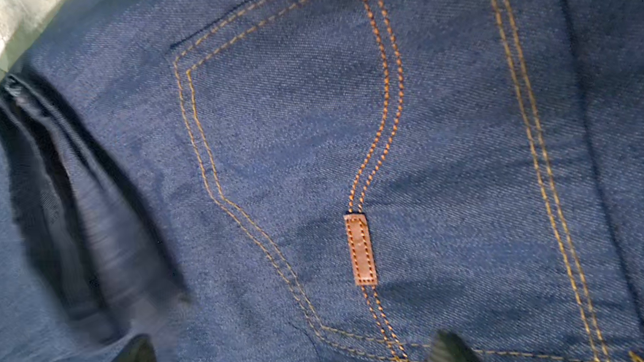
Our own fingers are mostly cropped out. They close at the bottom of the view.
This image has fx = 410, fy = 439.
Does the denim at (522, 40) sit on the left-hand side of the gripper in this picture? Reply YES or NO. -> NO.
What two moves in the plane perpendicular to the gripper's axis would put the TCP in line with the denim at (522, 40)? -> The gripper should go 6.4 cm to the right and 5.5 cm up.
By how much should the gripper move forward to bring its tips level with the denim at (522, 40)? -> Looks like 4.6 cm.
